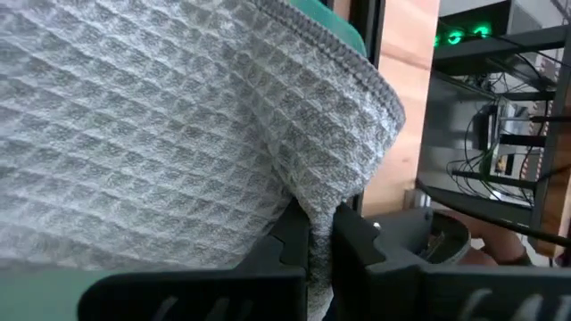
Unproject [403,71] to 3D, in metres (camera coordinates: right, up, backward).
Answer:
(0.112, 0.088, -0.282)

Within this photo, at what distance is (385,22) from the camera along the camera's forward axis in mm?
254

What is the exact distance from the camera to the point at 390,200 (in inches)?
11.95

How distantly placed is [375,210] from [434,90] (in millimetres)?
1453

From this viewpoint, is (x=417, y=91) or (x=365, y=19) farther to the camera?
(x=417, y=91)

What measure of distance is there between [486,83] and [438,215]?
1929 mm

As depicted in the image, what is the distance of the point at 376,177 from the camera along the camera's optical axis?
0.28 metres

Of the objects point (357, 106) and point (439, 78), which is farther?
point (439, 78)

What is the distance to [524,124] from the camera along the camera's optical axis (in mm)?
1932

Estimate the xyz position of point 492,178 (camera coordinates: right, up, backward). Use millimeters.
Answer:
(1357, -117, -1924)

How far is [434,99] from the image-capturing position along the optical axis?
5.116 ft

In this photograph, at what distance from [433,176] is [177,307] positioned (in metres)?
1.86

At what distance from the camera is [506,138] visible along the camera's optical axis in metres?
1.96

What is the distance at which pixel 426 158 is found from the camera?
5.265 feet

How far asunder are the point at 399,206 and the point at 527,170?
2.15 metres

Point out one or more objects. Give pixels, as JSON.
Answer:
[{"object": "grey waffle towel", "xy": [153, 126]}]

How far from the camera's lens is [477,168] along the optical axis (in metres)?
1.91

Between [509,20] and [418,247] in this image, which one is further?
[509,20]
